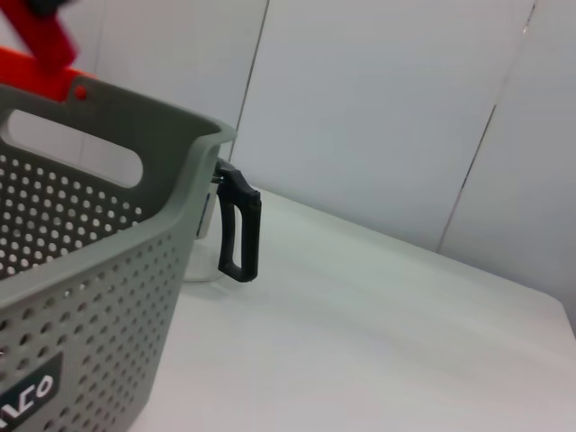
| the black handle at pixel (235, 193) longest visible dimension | 10.9 cm |
